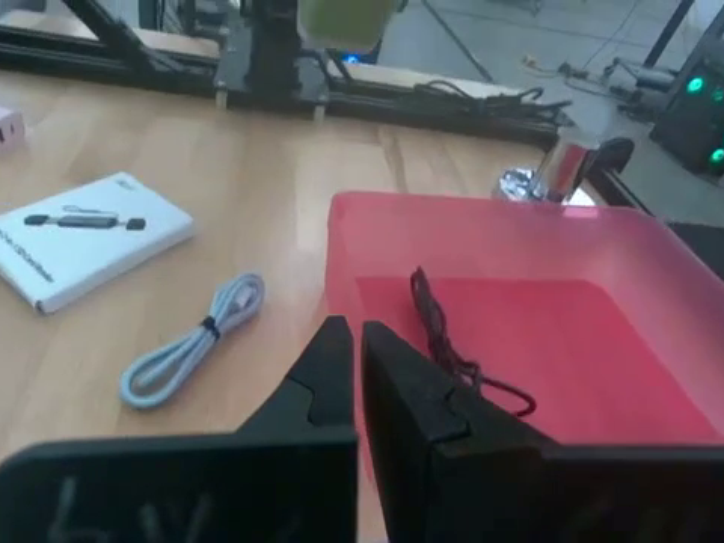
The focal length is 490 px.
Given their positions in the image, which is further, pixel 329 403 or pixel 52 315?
pixel 52 315

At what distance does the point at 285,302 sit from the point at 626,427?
22.8cm

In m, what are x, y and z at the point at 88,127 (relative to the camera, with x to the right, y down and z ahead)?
(-0.257, -0.135, 0.437)

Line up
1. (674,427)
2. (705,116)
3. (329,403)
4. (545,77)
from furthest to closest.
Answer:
1. (545,77)
2. (705,116)
3. (674,427)
4. (329,403)

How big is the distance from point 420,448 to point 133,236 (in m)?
0.305

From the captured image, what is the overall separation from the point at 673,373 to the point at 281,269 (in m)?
0.285

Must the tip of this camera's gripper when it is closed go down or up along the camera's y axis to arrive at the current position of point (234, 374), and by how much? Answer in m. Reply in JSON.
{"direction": "down", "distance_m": 0.041}

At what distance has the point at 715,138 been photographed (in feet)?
9.584

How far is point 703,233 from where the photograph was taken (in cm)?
249.7

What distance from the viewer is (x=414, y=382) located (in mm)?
76

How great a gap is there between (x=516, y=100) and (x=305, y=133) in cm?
26.0

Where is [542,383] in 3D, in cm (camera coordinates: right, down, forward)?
(11.5, 7.2, 32.5)

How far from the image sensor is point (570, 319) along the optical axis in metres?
0.382

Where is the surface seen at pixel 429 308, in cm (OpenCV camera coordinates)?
(4.3, 2.4, 32.4)

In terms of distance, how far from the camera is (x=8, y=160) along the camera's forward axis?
375 millimetres

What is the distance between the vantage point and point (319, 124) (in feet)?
1.771

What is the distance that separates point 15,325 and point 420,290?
0.815ft

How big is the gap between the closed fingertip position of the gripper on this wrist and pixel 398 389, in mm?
34

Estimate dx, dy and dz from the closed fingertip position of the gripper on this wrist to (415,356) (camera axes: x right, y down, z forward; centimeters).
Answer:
(0.7, -0.3, -2.4)

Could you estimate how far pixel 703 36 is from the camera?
10.911ft

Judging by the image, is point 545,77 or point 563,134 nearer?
point 563,134

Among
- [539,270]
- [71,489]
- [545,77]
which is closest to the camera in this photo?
[71,489]

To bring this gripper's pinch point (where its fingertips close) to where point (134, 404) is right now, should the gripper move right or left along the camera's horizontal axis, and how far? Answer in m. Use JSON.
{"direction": "left", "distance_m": 0.117}

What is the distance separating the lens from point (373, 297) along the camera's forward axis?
351 mm

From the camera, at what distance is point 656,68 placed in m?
3.797

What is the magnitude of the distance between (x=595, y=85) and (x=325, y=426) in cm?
435.8

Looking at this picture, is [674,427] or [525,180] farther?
[525,180]
